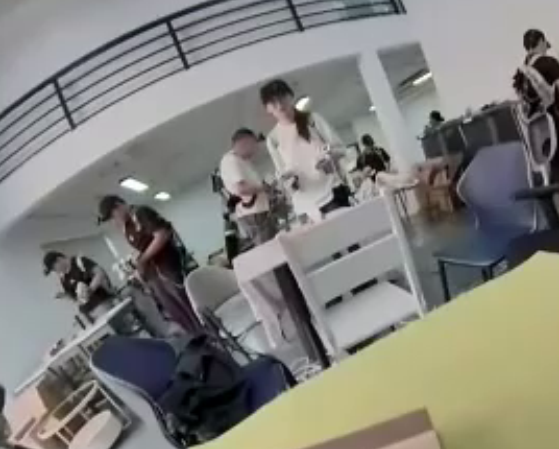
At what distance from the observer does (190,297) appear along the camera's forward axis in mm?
1959

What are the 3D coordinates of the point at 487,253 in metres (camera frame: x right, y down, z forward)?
(0.857, 0.078, 1.146)

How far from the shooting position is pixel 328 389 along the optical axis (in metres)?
0.33

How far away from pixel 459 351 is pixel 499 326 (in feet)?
0.20

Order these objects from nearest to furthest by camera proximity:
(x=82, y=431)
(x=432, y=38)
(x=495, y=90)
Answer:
(x=82, y=431) → (x=495, y=90) → (x=432, y=38)

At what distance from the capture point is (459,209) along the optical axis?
3.38 metres

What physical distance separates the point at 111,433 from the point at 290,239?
230.3 centimetres

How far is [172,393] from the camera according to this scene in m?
0.82

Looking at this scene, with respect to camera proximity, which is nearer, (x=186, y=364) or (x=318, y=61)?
(x=186, y=364)

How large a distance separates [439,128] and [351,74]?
5.504 ft

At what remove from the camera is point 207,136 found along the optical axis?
4.88 meters

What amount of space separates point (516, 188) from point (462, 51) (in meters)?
3.05

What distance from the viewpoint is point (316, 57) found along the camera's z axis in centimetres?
401.6

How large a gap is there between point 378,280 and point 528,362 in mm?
1161

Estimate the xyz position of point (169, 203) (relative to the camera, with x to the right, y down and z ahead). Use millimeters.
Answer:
(-1802, -383, 5475)

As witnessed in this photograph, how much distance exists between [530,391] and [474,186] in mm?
1441

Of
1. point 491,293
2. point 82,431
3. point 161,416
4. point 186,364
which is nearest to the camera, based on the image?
point 491,293

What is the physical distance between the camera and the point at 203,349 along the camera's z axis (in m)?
1.09

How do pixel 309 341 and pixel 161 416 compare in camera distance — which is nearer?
pixel 161 416

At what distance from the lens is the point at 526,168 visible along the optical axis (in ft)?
3.68

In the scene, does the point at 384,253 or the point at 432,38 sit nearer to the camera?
the point at 384,253

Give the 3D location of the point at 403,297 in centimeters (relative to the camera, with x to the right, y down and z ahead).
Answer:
(45.3, 25.5, 108.0)

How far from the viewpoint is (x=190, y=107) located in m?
3.93
